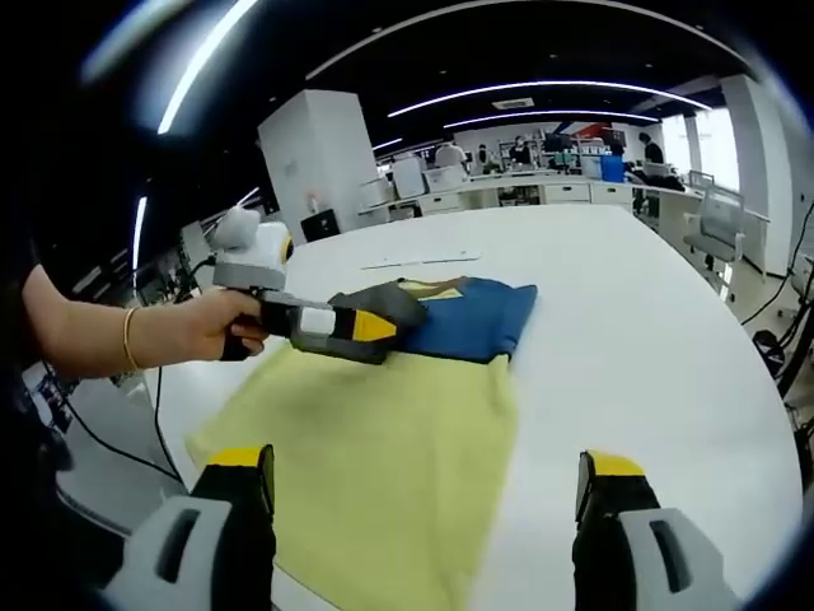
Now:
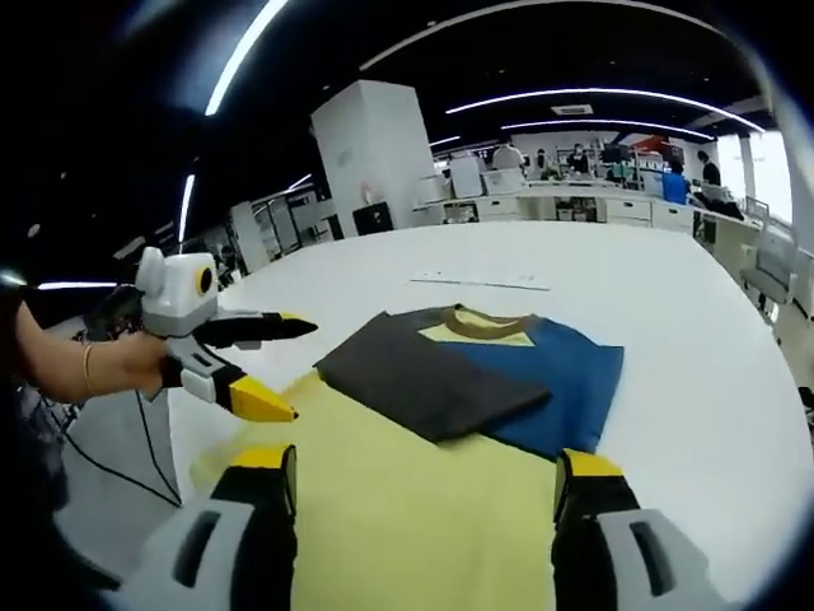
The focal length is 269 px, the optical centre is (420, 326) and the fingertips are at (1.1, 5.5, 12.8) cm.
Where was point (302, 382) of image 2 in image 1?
[276, 356]
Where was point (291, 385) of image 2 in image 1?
[266, 360]
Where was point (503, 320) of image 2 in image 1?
[437, 283]
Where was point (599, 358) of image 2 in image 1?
[515, 297]
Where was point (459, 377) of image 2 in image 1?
[402, 326]
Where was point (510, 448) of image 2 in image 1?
[446, 364]
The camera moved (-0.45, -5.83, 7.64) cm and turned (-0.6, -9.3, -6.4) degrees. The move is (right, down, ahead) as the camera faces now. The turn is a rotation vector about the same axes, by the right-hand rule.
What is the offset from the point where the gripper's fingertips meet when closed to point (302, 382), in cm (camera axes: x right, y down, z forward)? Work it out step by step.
Same point in image 1: (276, 356)
Lens distortion: too large to triangulate
Depth ≈ 31.4 cm
Right of the camera ≈ -15.1 cm
Down from the camera ≈ 7.2 cm
From the fingertips = (right, down, depth) - fingertips = (-15.1, 7.2, 31.4) - (1.1, 5.5, 12.8) = (-16.2, 1.7, 18.6) cm
Between the fingers? no
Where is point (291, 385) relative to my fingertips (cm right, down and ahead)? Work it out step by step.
Same point in image 1: (266, 360)
Lens distortion: too large to triangulate
Depth ≈ 31.8 cm
Right of the camera ≈ -16.9 cm
Down from the camera ≈ 7.7 cm
From the fingertips = (right, down, depth) - fingertips = (-16.9, 7.7, 31.8) - (1.1, 5.5, 12.8) = (-18.0, 2.2, 19.0) cm
Between the fingers? no
